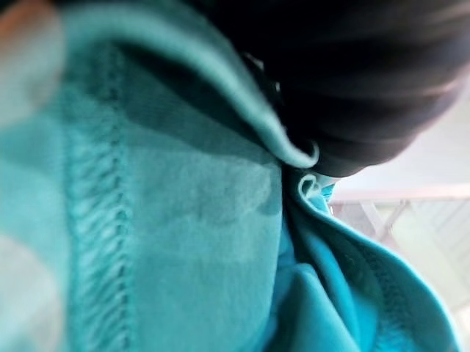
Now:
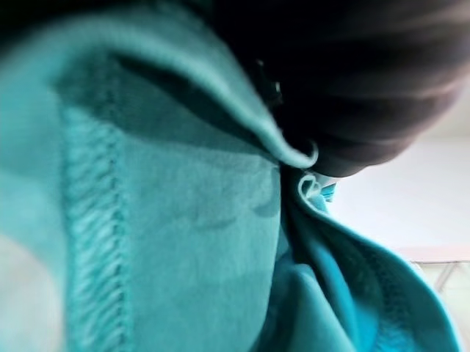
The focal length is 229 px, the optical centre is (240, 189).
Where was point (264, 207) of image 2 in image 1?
moved
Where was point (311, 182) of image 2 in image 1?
on the gripper
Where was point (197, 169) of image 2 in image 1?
moved
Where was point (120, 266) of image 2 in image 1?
moved
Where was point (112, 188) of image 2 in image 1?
moved
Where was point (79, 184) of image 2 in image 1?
moved
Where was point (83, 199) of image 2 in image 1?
moved
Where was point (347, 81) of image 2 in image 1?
on the gripper
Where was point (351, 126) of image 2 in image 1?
on the gripper
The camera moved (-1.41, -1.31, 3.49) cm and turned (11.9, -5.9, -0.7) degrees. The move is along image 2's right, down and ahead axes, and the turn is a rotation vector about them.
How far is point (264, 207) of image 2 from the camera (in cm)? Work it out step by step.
In image 1: it moved, so can't triangulate
Depth ~ 7.6 cm
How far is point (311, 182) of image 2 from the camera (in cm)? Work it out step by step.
In image 1: it moves with the camera, so can't triangulate
Depth ~ 8.5 cm
